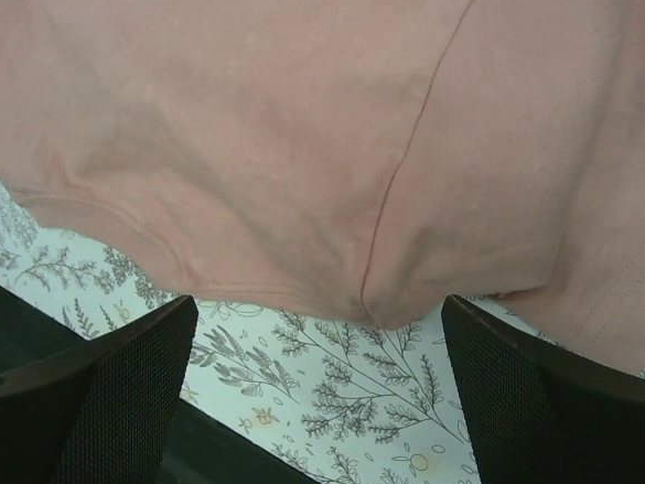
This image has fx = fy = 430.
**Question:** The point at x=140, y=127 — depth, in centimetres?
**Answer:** 27.7

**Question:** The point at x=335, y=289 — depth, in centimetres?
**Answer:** 20.8

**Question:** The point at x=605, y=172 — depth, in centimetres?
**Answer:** 16.7

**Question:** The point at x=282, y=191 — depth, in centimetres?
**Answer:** 21.9

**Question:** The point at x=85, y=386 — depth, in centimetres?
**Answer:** 8.0

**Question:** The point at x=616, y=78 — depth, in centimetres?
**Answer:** 16.2

